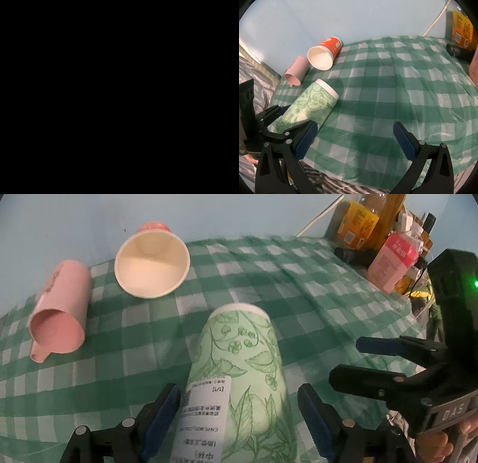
distance from the spot at pixel (414, 106) to the green checked tablecloth at (388, 89)	0.057 meters
direct distance the pink mug at (297, 70)–the spot at pixel (415, 100)	0.334 meters
lens-to-spot at pixel (414, 106) distance	0.130 meters
the pink mug at (297, 70) z-depth	0.256 meters
farther from camera (the green checked tablecloth at (388, 89) vs the spot at pixel (314, 60))	The spot at pixel (314, 60)
distance the spot at pixel (384, 69) to the spot at pixel (415, 110)	0.108 meters
the spot at pixel (415, 110) depth estimate	0.126 meters
